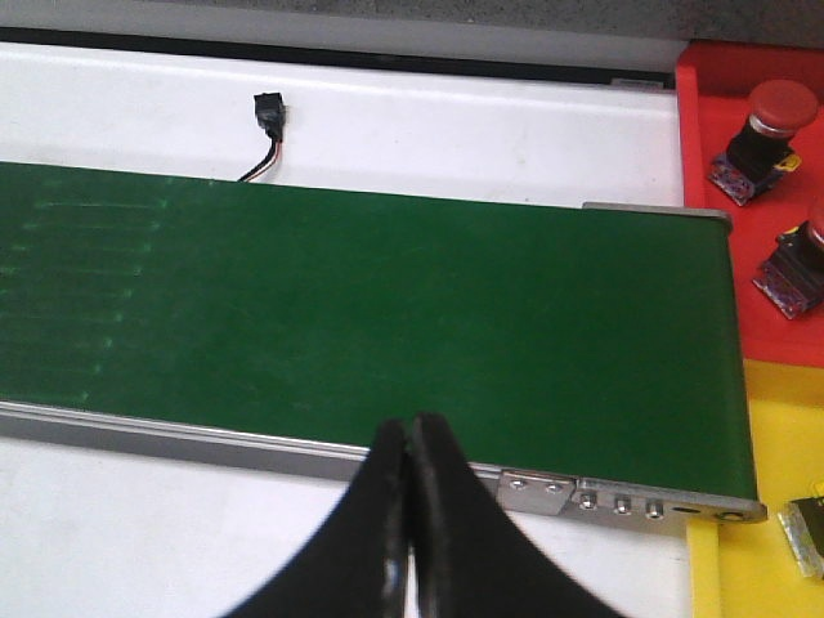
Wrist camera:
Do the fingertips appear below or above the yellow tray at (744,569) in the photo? above
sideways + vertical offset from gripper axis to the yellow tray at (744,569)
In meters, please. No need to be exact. right by 0.16 meters; down by 0.17 meters
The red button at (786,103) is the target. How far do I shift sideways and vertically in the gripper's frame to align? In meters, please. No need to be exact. right by 0.21 meters; up by 0.04 meters
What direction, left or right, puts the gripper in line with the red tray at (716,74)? right
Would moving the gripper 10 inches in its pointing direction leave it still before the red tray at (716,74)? yes
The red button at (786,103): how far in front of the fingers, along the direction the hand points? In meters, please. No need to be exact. 0.29 meters
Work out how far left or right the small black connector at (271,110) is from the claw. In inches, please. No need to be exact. left by 4 inches
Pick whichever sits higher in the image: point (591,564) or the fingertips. the fingertips
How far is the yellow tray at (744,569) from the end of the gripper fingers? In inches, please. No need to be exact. 11 inches
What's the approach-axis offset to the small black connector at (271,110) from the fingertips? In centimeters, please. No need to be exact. 40 centimeters
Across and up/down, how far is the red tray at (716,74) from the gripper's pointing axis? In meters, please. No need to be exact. right by 0.21 meters; up by 0.06 meters
